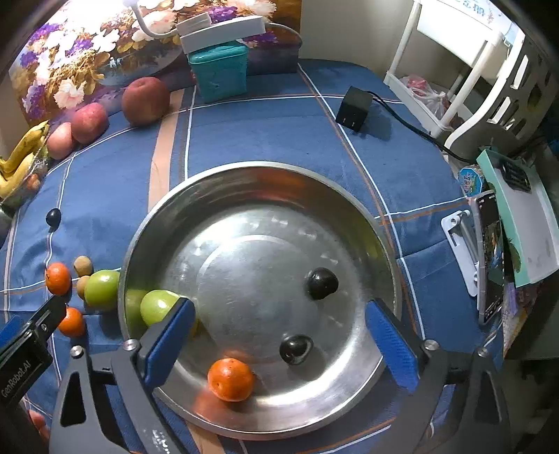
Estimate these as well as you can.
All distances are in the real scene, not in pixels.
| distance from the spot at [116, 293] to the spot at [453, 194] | 43.6 cm. |
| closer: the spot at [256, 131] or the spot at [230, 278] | The spot at [230, 278]. |
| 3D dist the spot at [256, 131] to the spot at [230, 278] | 17.9 cm. |
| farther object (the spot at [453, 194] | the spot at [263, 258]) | The spot at [453, 194]. |
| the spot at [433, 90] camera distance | 30.0 cm. |
